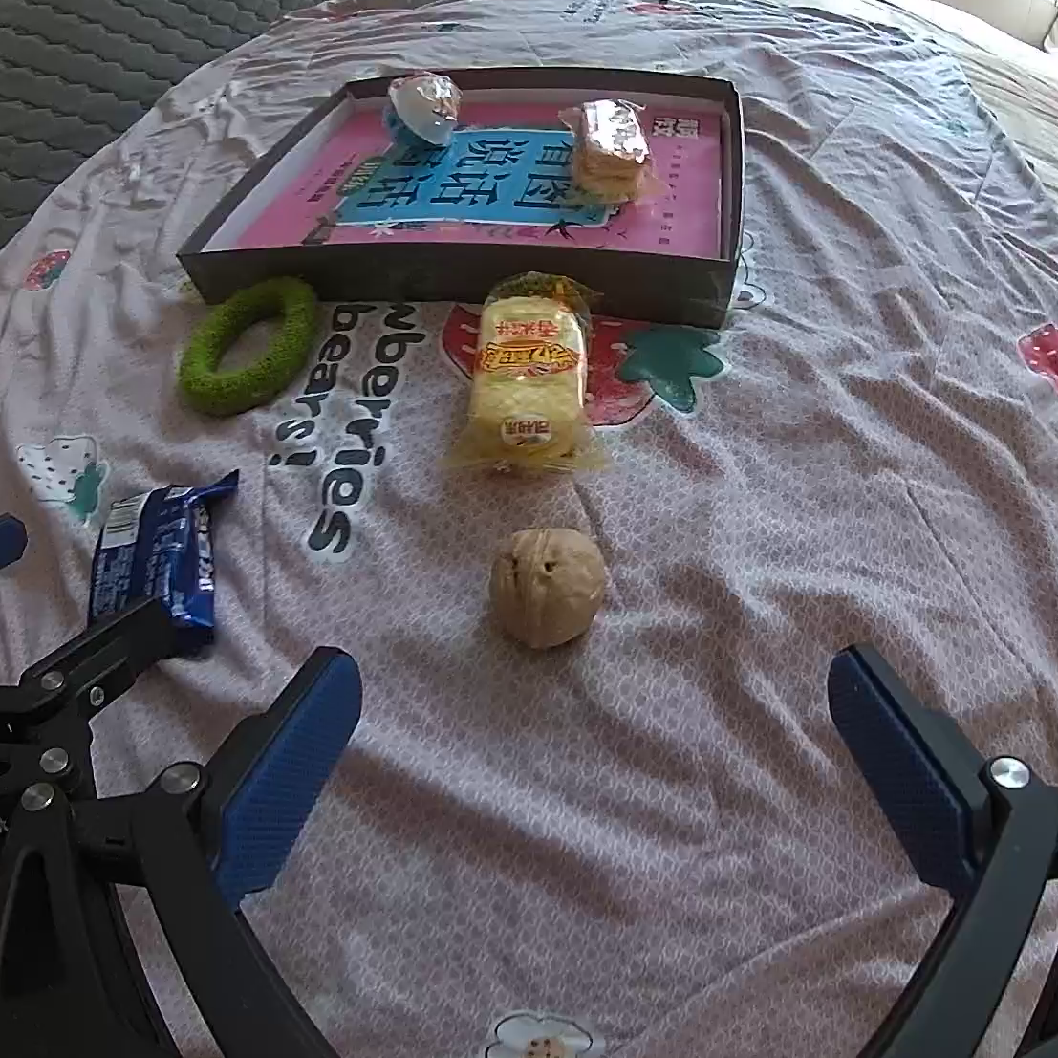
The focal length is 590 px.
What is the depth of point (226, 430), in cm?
22.1
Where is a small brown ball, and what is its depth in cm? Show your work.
Pixel: (548, 572)
Edge pixels: (548, 529), (548, 647)
Size in pixels = 647 - 529 = 118 px
Actual size ≈ 3.3 cm
Depth = focal length * actual size / size in pixels = 590 * 3.3 / 118 = 16.5 cm
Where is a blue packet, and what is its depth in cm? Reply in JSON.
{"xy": [155, 538], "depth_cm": 16.7}
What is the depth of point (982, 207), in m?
0.316
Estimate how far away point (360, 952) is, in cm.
11.4
